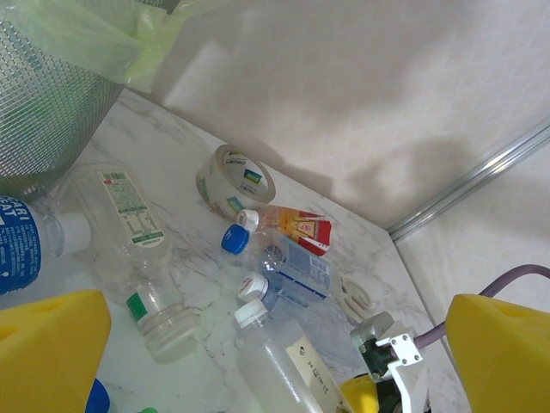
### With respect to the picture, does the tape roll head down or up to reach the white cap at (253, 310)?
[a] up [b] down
b

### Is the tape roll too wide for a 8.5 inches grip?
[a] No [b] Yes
a

